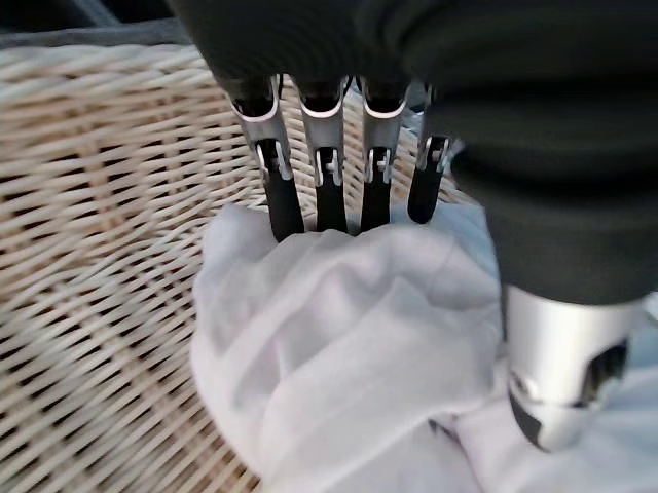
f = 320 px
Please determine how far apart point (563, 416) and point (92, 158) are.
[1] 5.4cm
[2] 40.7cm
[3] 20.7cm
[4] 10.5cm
3
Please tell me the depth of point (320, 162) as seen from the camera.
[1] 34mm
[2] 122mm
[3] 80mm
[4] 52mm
2
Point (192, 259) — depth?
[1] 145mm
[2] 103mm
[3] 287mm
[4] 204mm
4
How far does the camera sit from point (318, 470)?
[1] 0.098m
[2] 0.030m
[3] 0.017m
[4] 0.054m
1
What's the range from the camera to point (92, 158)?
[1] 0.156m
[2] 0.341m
1
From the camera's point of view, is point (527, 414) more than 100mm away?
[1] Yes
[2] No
2
